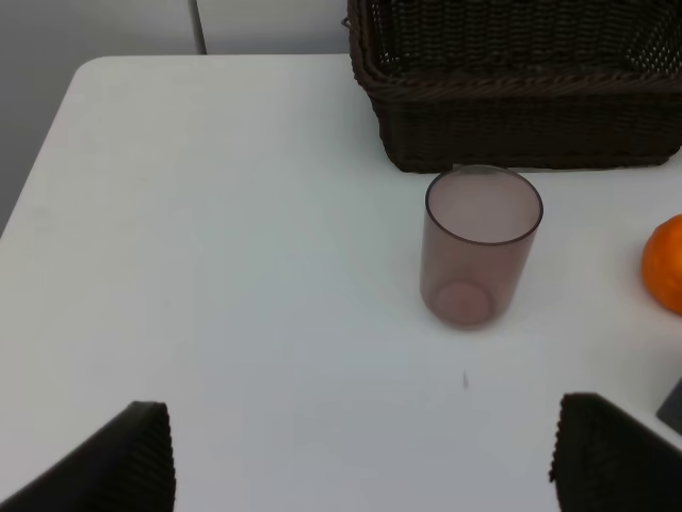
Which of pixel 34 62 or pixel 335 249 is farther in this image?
pixel 34 62

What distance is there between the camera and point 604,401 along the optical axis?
11.5cm

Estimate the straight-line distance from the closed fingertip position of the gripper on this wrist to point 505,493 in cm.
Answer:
27.6

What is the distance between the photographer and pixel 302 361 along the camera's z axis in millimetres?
423

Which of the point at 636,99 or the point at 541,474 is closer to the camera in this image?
the point at 541,474

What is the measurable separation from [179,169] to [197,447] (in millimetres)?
249

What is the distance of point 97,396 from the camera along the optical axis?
40.7cm

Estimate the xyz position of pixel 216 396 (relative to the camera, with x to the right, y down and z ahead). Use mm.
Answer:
(-82, 85, 407)

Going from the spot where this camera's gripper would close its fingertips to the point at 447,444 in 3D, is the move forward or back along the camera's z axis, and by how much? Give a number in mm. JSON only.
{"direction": "forward", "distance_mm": 262}

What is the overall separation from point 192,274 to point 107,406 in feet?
0.363

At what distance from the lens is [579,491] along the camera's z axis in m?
0.112

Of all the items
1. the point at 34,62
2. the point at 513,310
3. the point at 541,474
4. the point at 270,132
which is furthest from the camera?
the point at 34,62

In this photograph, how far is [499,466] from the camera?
1.234ft

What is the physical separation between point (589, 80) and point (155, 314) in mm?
342

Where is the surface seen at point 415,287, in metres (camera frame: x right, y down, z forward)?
(0.049, 0.020, 0.461)

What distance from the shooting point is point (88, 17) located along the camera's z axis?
0.643 m

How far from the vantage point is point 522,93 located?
1.486 feet

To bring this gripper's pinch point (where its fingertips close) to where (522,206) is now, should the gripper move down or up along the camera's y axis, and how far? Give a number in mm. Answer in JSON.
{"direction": "up", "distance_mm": 62}

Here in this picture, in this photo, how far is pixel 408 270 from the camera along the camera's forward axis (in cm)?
47.2

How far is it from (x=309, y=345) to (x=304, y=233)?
0.101m

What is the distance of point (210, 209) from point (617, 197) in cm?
32.3

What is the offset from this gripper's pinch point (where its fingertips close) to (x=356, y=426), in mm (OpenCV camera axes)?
(2, 71, 269)

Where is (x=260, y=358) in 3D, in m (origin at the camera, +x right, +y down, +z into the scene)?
(-0.057, 0.065, 0.424)

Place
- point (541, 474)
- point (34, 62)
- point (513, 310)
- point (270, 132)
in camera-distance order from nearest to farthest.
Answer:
point (541, 474) → point (513, 310) → point (270, 132) → point (34, 62)

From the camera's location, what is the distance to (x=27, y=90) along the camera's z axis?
704 millimetres

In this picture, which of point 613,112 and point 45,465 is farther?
point 613,112

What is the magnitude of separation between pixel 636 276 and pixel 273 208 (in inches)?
10.82
